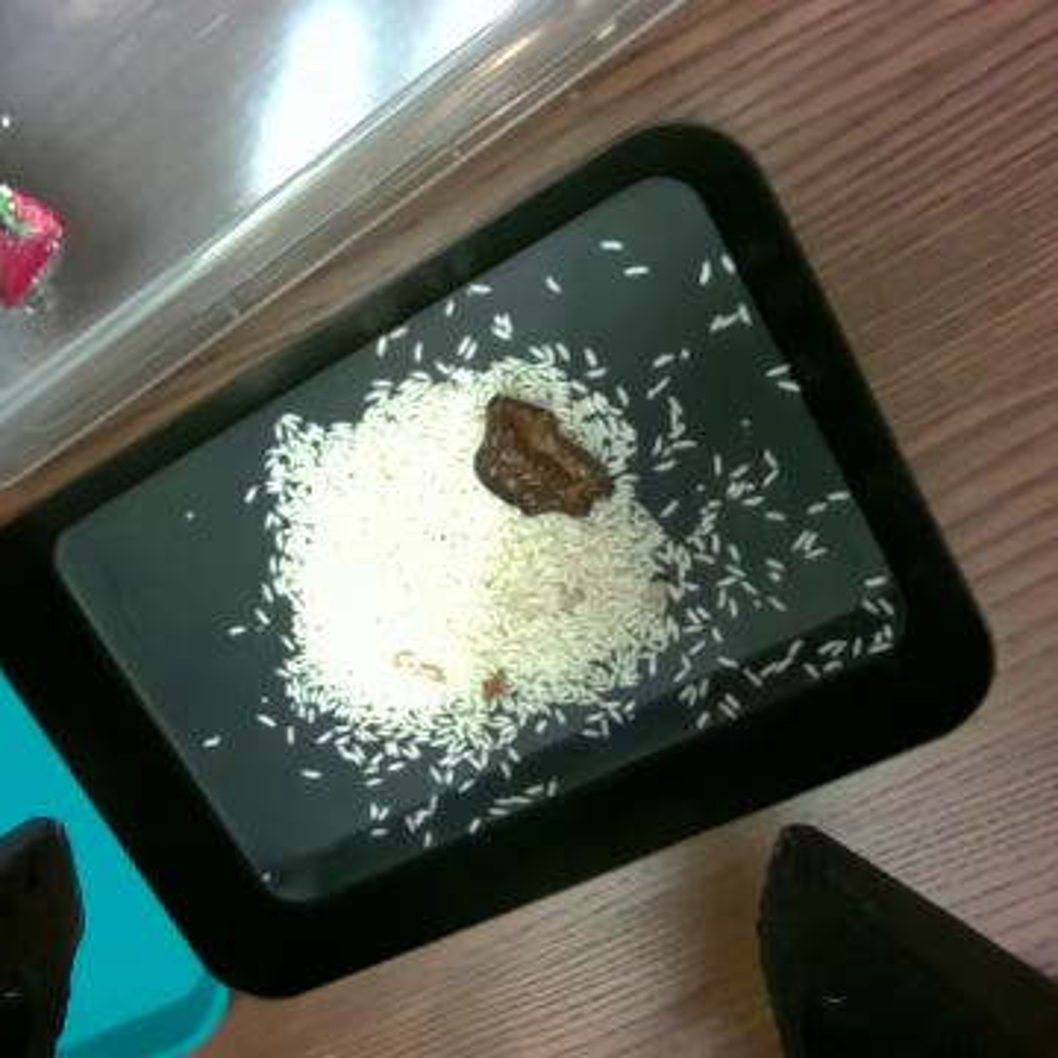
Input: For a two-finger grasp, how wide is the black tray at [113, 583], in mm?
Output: Approximately 194 mm.
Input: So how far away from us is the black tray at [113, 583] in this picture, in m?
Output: Approximately 0.340 m.
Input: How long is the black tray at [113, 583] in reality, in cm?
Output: Approximately 27.6 cm.
